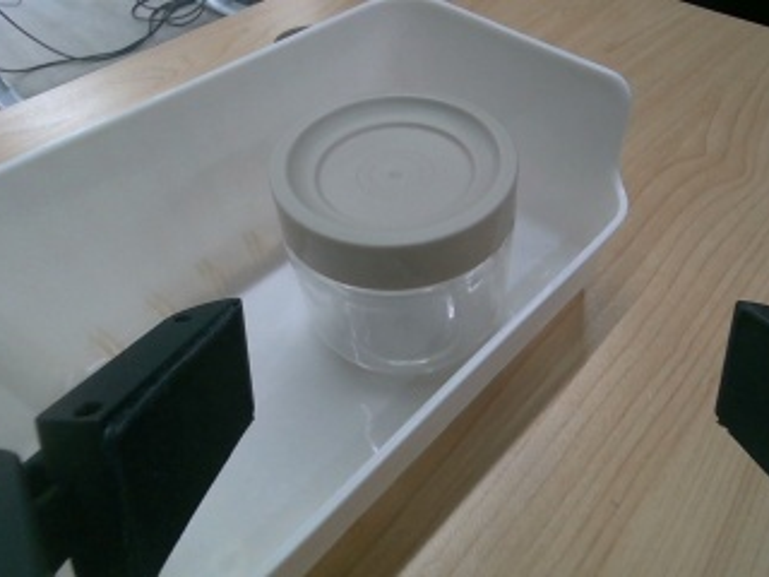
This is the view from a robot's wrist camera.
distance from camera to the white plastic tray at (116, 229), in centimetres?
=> The camera is 19.8 cm from the white plastic tray at (116, 229).
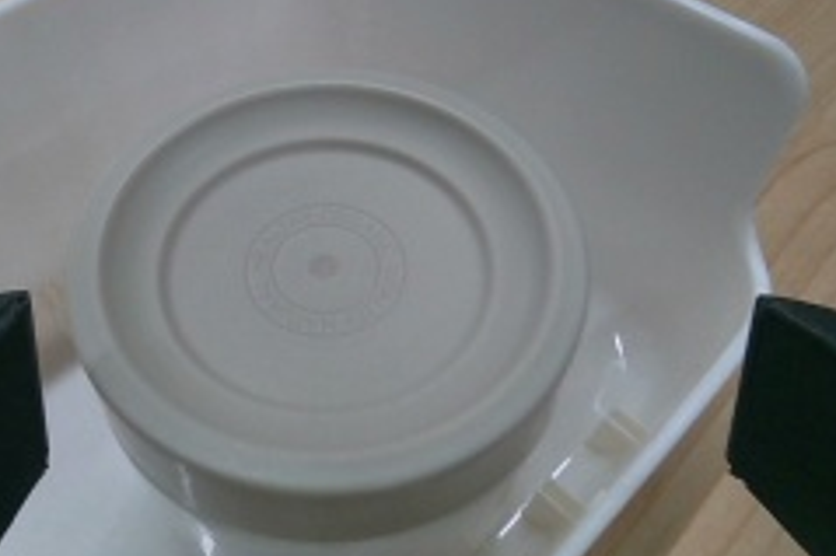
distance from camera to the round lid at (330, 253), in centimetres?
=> The camera is 12.2 cm from the round lid at (330, 253).
